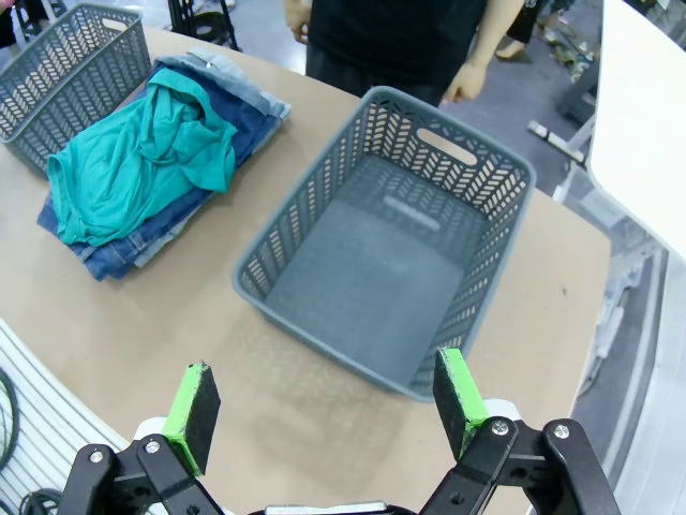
Prompt: Camera-to-point at (x=576, y=45) range in cm? Answer in a sentence.
Response: I'd say 214.8cm.

Prompt: How far away does the point at (x=220, y=490) sit from the point where this was shot in cm? Tell me briefly.
Response: 38.3cm.

Prompt: what is distance of the point at (x=611, y=188) to the camera
(in cm) Tell me briefly.
Response: Around 59.5cm.

Prompt: How far off is the point at (x=627, y=318) from whoever took this picture in cm? Tell me briefly.
Response: Around 146.0cm.

